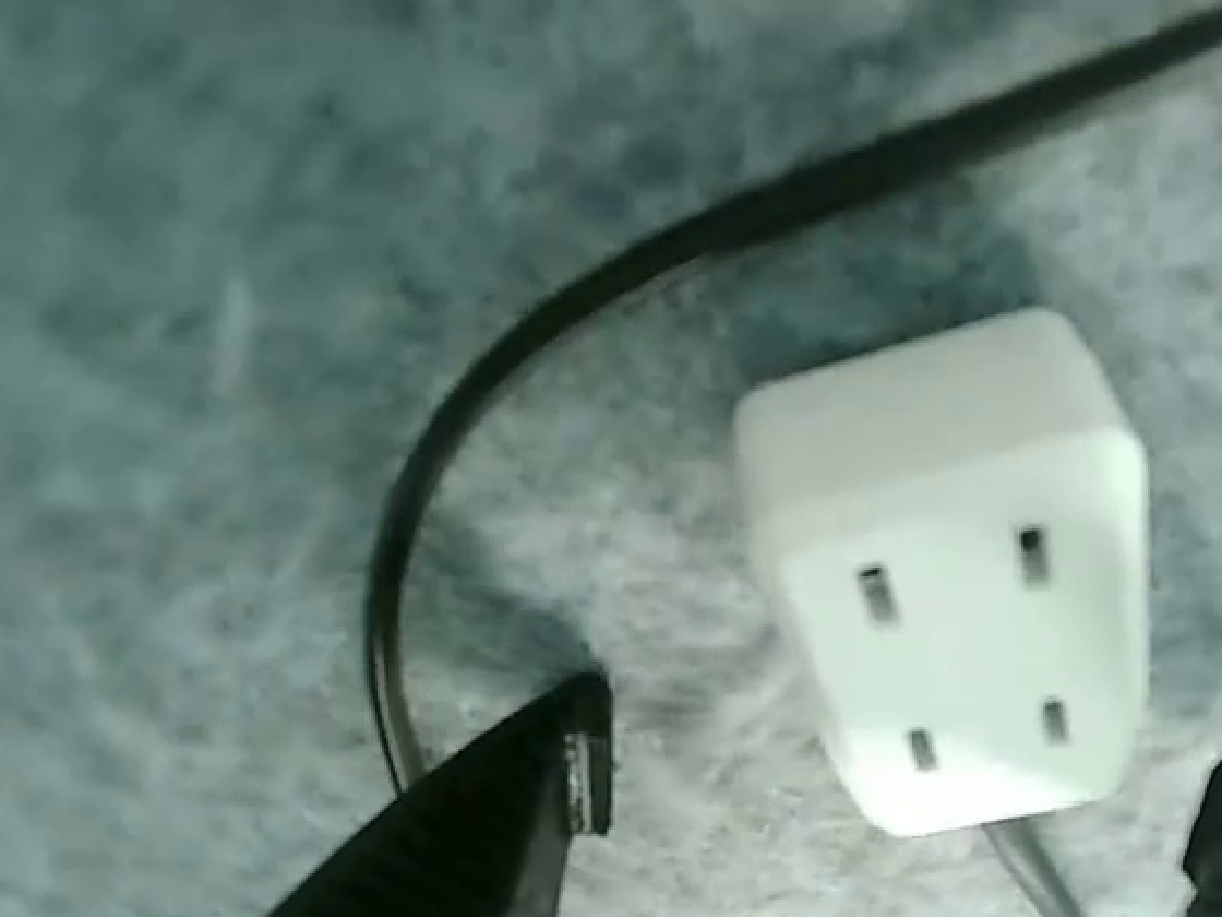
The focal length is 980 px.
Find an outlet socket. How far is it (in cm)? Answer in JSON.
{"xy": [941, 568], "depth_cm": 8.4}
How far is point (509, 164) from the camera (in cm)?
7.9
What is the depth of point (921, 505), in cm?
8.0
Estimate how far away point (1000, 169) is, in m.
0.078
